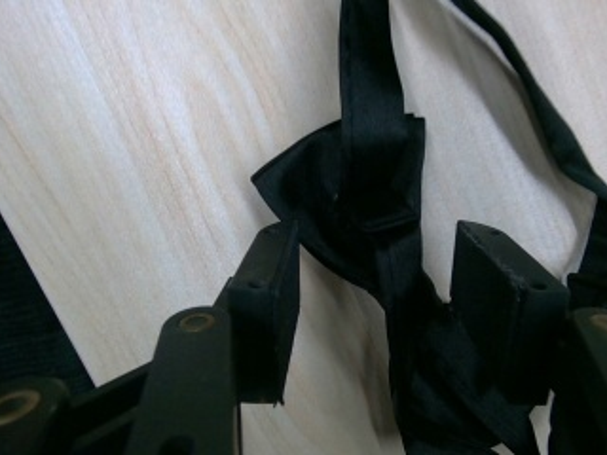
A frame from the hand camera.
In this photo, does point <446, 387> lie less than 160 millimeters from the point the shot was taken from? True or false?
true
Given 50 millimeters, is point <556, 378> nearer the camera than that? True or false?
false
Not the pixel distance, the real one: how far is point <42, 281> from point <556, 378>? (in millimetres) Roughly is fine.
~133 millimeters
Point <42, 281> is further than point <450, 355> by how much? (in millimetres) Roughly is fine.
~20 millimeters
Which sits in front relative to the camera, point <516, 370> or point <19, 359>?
point <516, 370>
